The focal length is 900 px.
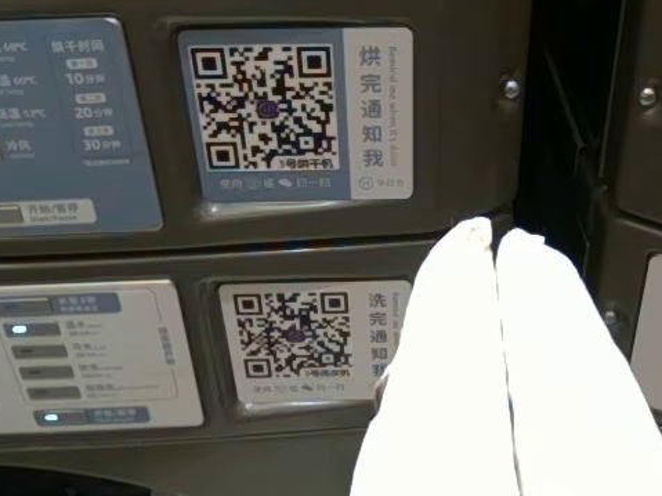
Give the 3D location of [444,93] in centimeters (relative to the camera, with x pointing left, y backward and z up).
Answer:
(-5.2, -41.5, 6.9)

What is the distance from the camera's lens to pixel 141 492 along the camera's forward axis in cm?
58.9

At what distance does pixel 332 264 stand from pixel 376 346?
6.2 cm

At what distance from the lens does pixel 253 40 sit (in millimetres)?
397

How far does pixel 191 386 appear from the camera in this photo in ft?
1.68

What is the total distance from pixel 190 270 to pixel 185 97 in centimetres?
9.4

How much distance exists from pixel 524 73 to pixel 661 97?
0.07 m

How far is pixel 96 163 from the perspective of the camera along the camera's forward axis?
42.7cm

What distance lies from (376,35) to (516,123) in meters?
0.09

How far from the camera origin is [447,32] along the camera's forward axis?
0.40m

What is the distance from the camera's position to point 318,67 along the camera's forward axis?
15.93 inches

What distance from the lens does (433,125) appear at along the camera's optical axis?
422 millimetres

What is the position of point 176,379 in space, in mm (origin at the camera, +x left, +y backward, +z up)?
(83, -508, -73)

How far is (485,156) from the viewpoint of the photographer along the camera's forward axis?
44.4 cm

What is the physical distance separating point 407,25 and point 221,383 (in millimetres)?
227

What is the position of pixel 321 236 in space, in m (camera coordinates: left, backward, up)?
(0.003, -0.454, 0.005)

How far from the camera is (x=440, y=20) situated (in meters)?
0.39
